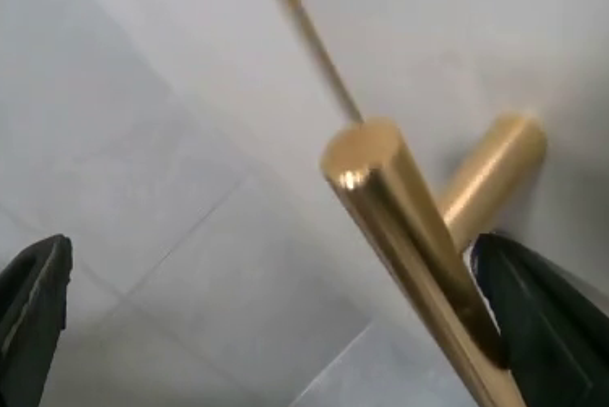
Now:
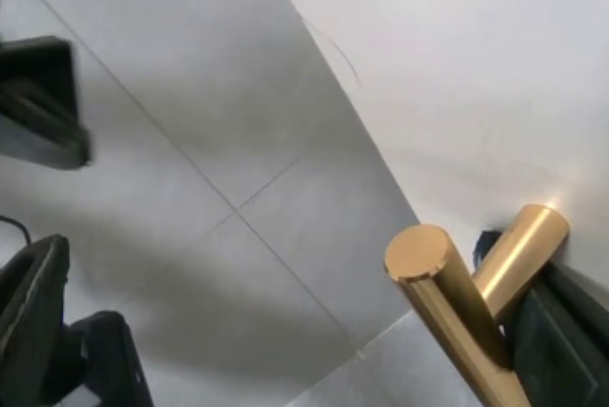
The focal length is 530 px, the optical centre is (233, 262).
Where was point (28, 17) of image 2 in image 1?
out of view
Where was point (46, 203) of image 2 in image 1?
out of view
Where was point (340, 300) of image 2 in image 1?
[249, 372]
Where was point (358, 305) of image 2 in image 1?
[269, 374]
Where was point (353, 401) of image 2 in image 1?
out of view
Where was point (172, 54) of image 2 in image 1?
[30, 149]
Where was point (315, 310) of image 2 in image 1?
[224, 386]
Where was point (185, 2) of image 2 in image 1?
[37, 96]
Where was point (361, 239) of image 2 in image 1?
[261, 309]
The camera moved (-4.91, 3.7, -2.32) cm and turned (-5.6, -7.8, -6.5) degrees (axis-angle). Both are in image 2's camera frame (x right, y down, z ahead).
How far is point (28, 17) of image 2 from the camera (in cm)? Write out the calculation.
In image 1: out of view, so can't triangulate
Estimated depth ≈ 50.9 cm
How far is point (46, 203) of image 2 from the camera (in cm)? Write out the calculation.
In image 1: out of view, so can't triangulate
Estimated depth ≈ 62.9 cm
